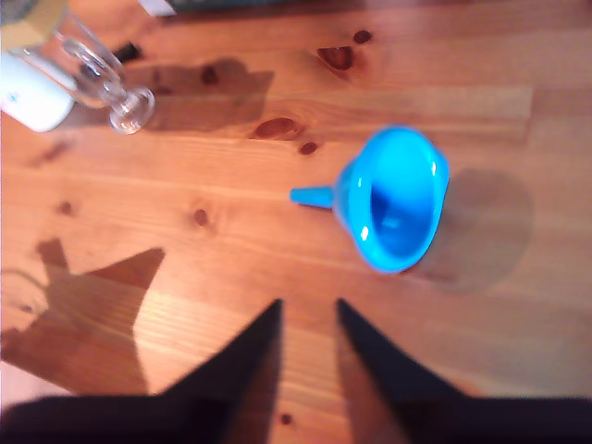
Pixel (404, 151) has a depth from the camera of 0.234 meters.
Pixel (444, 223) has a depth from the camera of 0.273 meters.
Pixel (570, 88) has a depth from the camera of 0.277 meters.
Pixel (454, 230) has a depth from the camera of 0.268 meters.
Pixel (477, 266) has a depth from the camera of 0.255 meters.
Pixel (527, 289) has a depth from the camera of 0.240 meters.
